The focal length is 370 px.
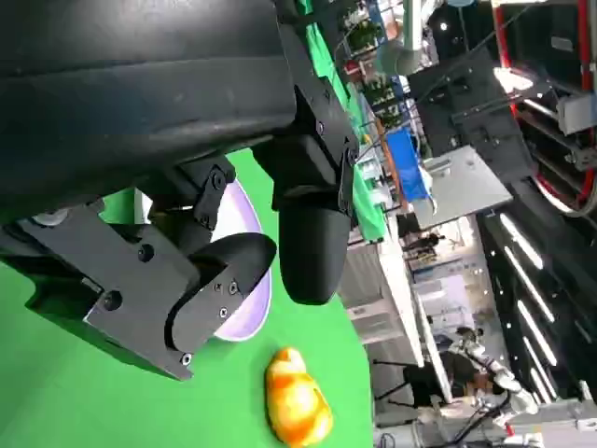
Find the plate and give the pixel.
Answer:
(250, 302)

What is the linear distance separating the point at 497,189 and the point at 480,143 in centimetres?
106.8

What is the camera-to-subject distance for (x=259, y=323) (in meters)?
0.366

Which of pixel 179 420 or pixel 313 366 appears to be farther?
pixel 313 366

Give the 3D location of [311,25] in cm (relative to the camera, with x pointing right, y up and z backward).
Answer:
(2.0, 54.3, -98.8)

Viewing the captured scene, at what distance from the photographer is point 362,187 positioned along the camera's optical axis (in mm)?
1143

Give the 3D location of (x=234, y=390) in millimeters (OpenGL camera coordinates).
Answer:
(-62, -150, -330)

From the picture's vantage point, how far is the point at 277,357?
15.70 inches

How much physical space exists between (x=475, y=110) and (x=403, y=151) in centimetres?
153.0

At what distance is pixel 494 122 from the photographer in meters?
2.367

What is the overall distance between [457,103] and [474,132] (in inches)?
8.82

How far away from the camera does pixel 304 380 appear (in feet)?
1.235

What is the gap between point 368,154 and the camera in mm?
1164

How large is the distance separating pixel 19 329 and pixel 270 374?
0.807ft

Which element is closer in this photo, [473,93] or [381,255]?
[381,255]

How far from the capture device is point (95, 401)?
207 mm

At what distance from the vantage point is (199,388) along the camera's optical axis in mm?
289

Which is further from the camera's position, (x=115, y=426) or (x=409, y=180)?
(x=409, y=180)
